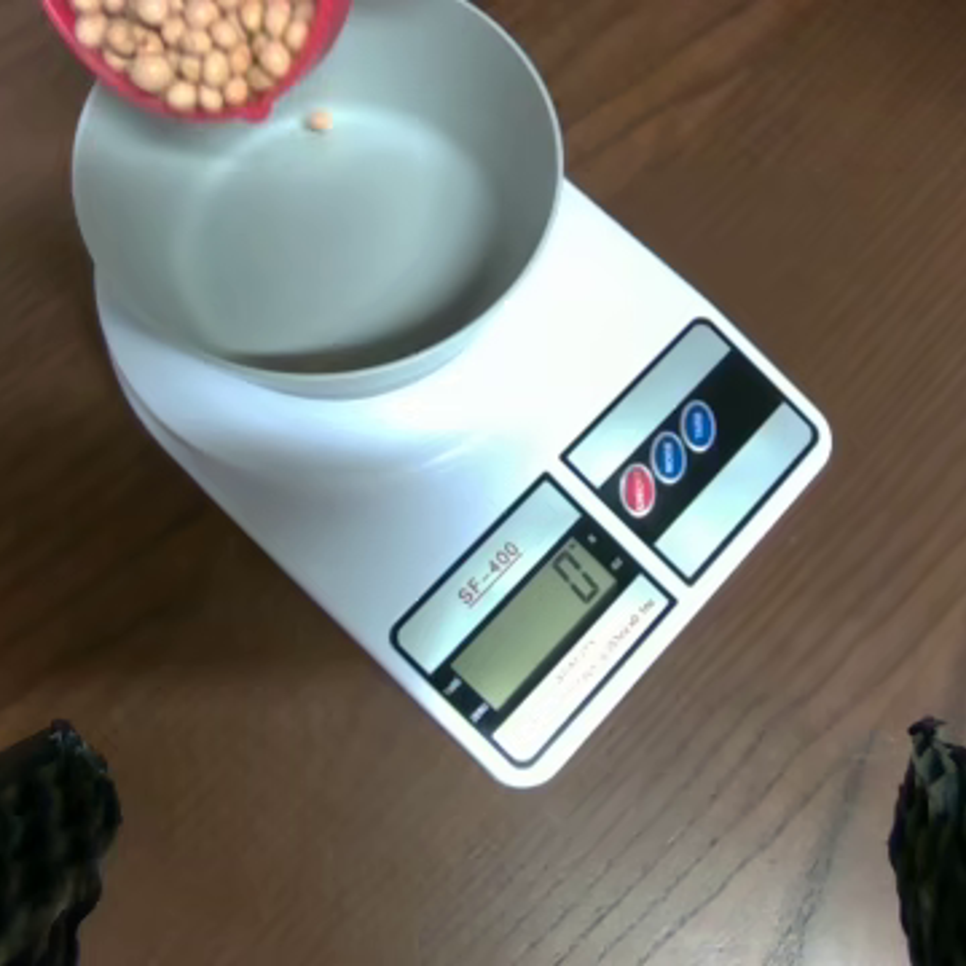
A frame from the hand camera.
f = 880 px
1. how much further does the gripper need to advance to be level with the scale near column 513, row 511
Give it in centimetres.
15.7
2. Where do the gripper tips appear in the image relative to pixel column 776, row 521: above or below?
below
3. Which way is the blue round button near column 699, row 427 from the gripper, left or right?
right
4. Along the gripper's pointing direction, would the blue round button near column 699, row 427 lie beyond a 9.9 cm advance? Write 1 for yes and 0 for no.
1
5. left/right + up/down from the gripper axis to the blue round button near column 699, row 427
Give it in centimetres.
5.8 right, 3.2 down
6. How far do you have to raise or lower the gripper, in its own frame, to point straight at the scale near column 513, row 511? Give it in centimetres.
4.9 down
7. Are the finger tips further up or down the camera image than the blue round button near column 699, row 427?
down
